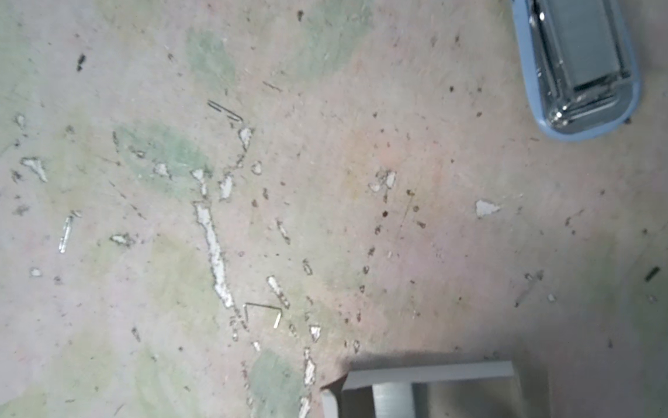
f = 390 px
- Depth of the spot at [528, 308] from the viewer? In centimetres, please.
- Approx. 10.7 cm
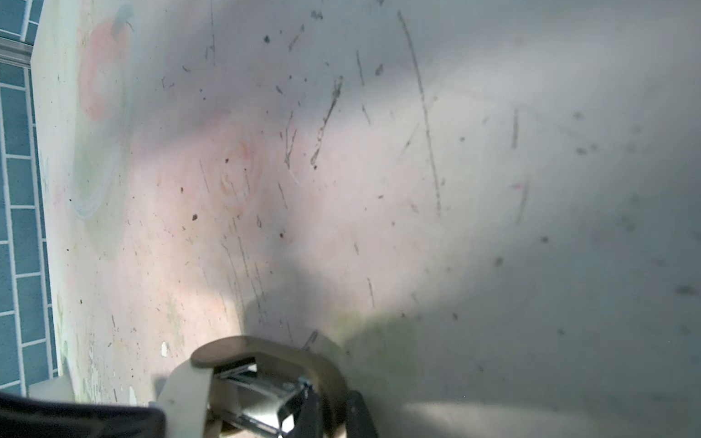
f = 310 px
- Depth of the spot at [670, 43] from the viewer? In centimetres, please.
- Approx. 5.6 cm
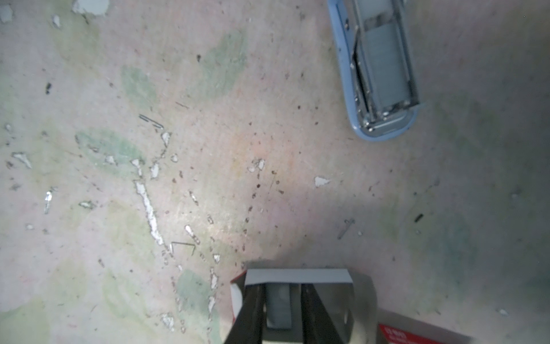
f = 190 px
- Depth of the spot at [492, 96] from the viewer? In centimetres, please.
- Approx. 8.5 cm
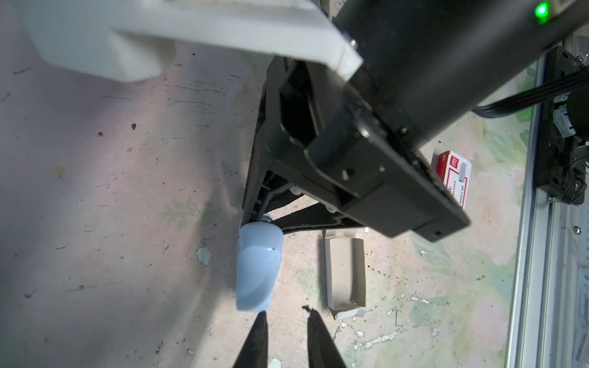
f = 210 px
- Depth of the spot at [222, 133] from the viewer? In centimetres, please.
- Approx. 16.5 cm
